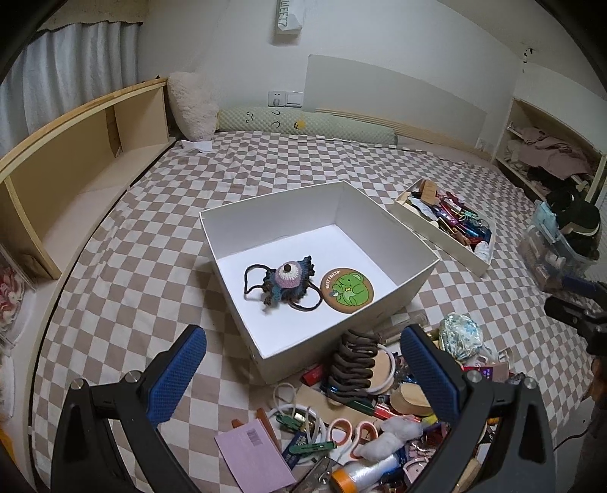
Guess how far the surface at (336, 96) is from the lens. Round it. 0.94 m
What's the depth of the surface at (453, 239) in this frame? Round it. 0.49 m
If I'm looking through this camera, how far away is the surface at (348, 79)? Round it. 0.87 m
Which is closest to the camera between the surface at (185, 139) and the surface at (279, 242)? the surface at (279, 242)
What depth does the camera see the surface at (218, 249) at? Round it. 0.41 m
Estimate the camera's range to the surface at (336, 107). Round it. 0.99 m
